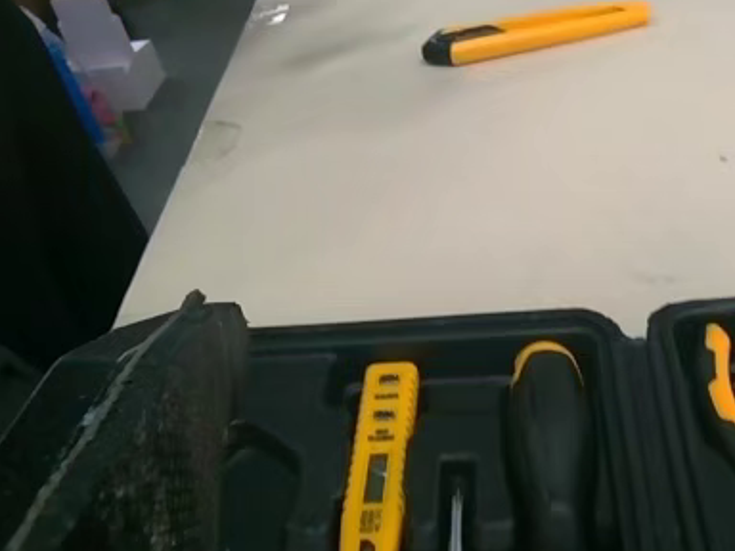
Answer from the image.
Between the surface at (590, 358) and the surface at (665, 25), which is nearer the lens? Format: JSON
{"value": "surface at (590, 358)"}
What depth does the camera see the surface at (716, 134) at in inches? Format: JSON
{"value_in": 13.6}
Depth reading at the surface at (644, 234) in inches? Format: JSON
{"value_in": 12.0}
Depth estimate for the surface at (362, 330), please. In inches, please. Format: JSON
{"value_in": 10.4}
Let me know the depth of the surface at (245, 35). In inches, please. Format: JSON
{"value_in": 21.0}
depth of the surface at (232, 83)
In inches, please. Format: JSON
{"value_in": 18.9}
